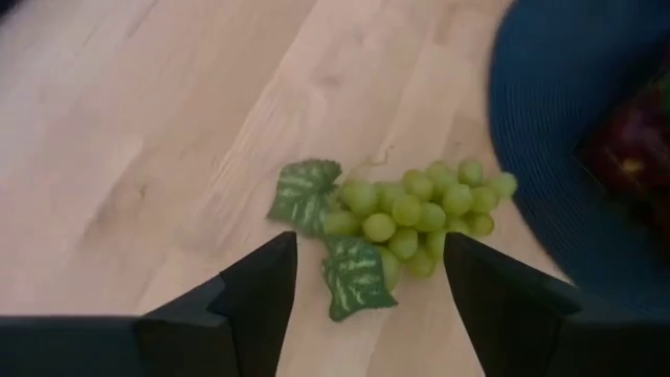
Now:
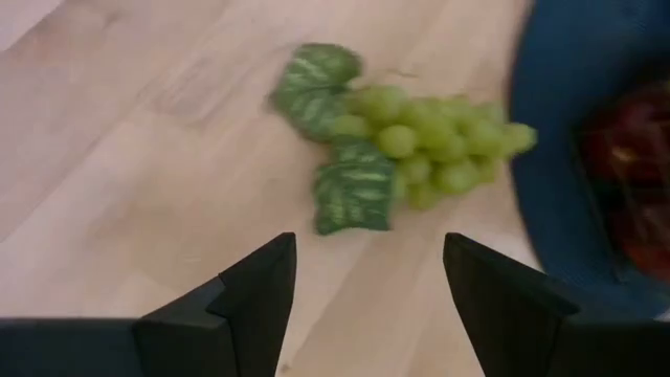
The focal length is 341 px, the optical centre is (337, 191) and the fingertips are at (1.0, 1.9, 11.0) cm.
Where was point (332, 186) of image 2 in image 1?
[335, 277]
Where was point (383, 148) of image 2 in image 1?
[368, 235]
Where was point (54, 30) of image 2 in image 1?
[108, 214]
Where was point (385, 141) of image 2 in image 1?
[368, 230]
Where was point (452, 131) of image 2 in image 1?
[428, 203]
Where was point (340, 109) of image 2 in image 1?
[330, 205]
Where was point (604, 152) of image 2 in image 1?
[613, 167]
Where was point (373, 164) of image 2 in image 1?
[359, 254]
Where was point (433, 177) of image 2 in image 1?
[425, 246]
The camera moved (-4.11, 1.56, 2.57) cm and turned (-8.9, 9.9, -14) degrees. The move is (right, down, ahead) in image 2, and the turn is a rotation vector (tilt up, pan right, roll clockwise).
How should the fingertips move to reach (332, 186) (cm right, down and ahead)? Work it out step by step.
In image 1: (335, 277)
Lens distortion: small
With the camera's turn undone = (335, 277) rotated by (8.9, -9.9, 14) degrees = (262, 214)
Disparity in x = 262 - 332 = -70 px
Pixels from centre = 262 - 337 = -75 px
Depth = (focal length * move right - pixels from centre * move ahead) / disparity = (341 * (-4.11) - (-75) * 2.57) / (-70) = (-1401.51 - (-192.75)) / (-70) = -1208.76 / (-70) = 17.3 cm
Right of the camera = (x - centre x) * depth / focal length = (332 - 337) * 17.3 / 341 = -0.3 cm
Down from the camera = (y - centre y) * depth / focal length = (186 - 191) * 17.3 / 341 = -0.3 cm
From the fingertips = (right, down, depth) - fingertips = (-0.3, -0.3, 17.3) - (1.0, 1.9, 11.0) = (-1.3, -2.2, 6.3) cm
Is that point where the fingertips would close? no
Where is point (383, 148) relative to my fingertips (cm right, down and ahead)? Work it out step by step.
In image 1: (368, 235)
Lens distortion: small
With the camera's turn undone = (368, 235) rotated by (8.9, -9.9, 14) degrees = (304, 181)
Disparity in x = 304 - 383 = -79 px
Pixels from centre = 304 - 337 = -33 px
Depth = (focal length * move right - pixels from centre * move ahead) / disparity = (341 * (-4.11) - (-33) * 2.57) / (-79) = (-1401.51 - (-84.81)) / (-79) = -1316.7 / (-79) = 16.7 cm
Right of the camera = (x - centre x) * depth / focal length = (383 - 337) * 16.7 / 341 = 2.3 cm
Down from the camera = (y - centre y) * depth / focal length = (148 - 191) * 16.7 / 341 = -2.1 cm
From the fingertips = (right, down, depth) - fingertips = (2.3, -2.1, 16.7) - (1.0, 1.9, 11.0) = (1.3, -4.0, 5.7) cm
Is that point where the fingertips would close? no
